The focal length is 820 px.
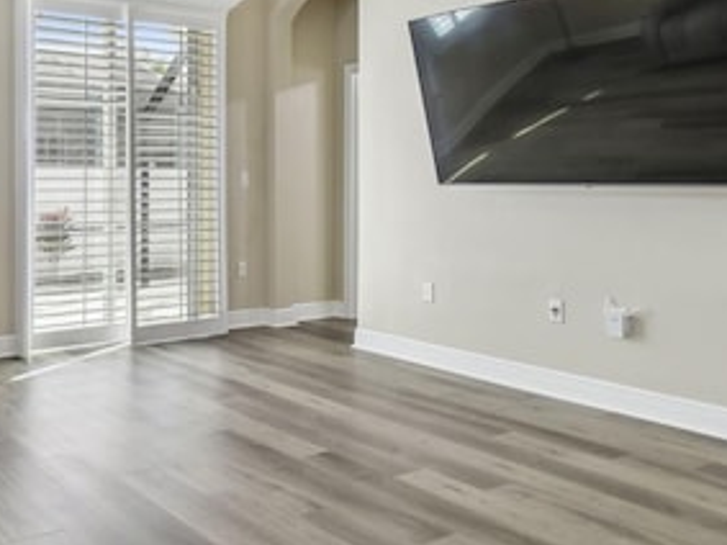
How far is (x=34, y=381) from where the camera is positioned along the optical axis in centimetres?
456

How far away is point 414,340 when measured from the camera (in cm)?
545

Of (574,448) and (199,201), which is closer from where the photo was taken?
(574,448)

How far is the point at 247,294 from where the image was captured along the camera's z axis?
6512mm

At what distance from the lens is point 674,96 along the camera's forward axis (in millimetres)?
3859

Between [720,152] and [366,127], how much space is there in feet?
7.90

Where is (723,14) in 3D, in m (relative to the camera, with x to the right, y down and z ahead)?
(1.43, -1.07, 3.60)

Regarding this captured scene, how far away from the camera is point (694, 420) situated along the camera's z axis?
166 inches

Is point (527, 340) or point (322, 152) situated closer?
point (527, 340)

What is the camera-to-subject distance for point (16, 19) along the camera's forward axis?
16.1ft

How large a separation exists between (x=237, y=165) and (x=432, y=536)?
13.2 ft

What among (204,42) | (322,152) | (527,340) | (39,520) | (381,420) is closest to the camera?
(39,520)

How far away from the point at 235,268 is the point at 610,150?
10.4 ft

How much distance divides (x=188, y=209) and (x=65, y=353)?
1361mm

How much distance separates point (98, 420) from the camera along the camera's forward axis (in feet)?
12.7

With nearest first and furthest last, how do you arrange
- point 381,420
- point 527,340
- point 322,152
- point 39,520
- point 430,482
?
point 39,520, point 430,482, point 381,420, point 527,340, point 322,152

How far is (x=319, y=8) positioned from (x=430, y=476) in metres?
4.60

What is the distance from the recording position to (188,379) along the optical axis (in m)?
4.77

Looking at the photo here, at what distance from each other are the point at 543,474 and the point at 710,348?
119cm

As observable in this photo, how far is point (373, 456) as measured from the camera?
3.58 metres

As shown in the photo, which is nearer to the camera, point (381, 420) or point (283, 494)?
point (283, 494)

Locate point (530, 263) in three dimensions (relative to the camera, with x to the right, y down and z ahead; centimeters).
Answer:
(88, -7, 481)

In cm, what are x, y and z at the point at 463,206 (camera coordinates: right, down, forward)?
(57, -40, 510)
